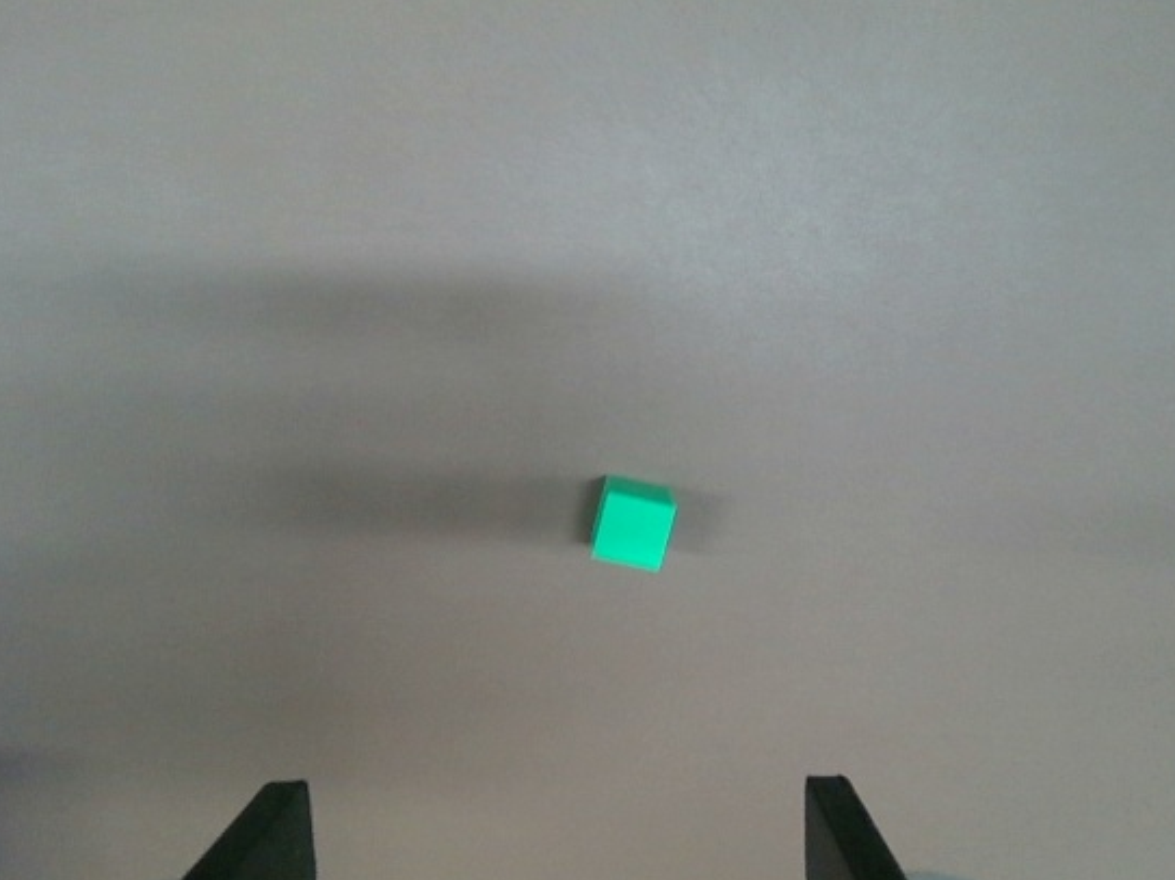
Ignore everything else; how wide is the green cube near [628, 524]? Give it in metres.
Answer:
~0.039 metres
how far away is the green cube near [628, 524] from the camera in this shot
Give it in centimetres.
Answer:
~42.2 centimetres
